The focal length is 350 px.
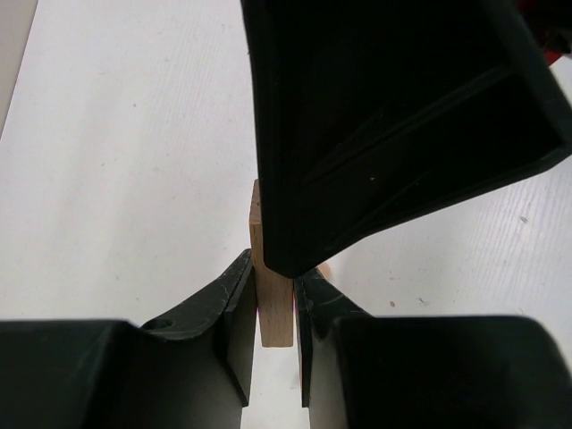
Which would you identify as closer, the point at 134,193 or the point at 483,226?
the point at 483,226

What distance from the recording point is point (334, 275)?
0.347 m

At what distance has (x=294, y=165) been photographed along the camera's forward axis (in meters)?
0.083

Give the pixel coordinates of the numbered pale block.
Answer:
(274, 313)

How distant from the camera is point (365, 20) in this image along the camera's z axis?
63 millimetres

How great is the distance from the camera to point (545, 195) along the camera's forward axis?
12.54 inches

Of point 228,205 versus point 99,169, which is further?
point 99,169

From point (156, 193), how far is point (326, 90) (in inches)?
13.56

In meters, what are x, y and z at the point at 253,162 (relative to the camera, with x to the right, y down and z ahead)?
(-0.037, -0.060, 0.364)

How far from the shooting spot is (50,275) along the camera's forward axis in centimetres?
39.8

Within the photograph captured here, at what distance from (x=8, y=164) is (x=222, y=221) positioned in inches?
10.83

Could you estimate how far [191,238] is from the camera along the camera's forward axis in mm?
372

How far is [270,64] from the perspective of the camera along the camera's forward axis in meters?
0.064

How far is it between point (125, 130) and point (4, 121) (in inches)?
6.29

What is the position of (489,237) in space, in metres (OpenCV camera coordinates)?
(0.188, 0.017, 0.325)

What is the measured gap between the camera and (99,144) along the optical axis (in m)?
0.393

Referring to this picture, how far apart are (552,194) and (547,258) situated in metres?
0.059

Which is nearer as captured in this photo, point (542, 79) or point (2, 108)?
point (542, 79)
